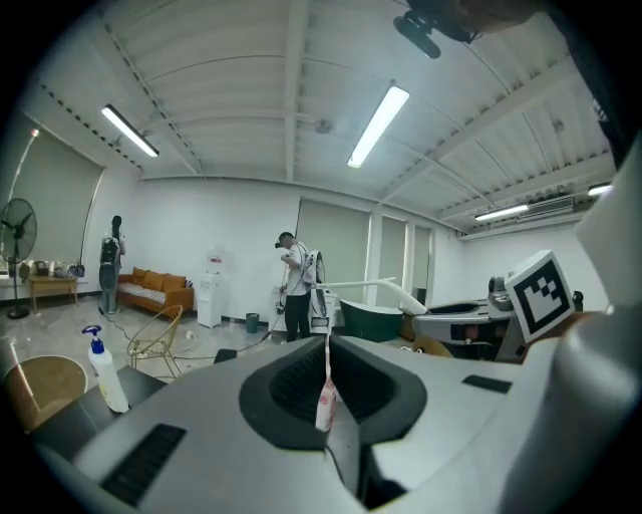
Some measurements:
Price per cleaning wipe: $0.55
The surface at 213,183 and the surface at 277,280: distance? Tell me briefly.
2.32 m

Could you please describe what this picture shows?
A fisheye view of a bright white room with robotic equipment in the foreground, a person in a cap standing further back, and a sofa, a wicker-style chair and a standing fan to the left.

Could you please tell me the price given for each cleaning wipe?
$0.55

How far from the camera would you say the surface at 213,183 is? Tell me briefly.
Its depth is about 2.41 m.

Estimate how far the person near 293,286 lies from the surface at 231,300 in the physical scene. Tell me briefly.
Best guess: 1.43 m.

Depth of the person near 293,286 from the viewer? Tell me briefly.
It's roughly 1.82 m from the lens.

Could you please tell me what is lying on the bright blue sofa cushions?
The sofa cushions are orange-brown, not blue.

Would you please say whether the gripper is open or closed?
It's hard to tell from this view.

